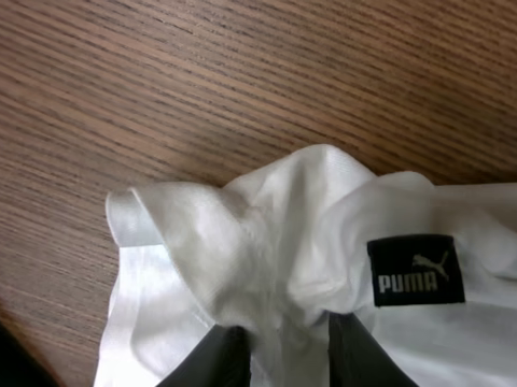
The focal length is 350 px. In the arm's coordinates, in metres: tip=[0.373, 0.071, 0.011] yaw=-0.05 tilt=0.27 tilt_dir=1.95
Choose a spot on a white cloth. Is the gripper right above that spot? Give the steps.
White cloth: at (242, 253)
Where the gripper would land: (291, 306)
Offset right in the picture ≈ -0.014 m
Offset up in the picture ≈ 0.015 m
Picture right, in the arm's axes = (cos(yaw), sin(yaw)) = (cos(-0.05), sin(-0.05)) = (0.999, -0.050)
Picture up, in the arm's axes = (-sin(yaw), cos(yaw)) = (0.050, 0.999)
Move = offset right × picture right + offset up × picture up = -0.014 × (0.999, -0.050) + 0.015 × (0.050, 0.999) = (-0.013, 0.016) m
New position = tip + move = (0.373, 0.071) + (-0.013, 0.016) = (0.360, 0.087) m
Length of the move = √((-0.013)² + 0.016²) = 0.021 m
Lined up (within 0.02 m)? 0.021 ≥ 0.02, so no
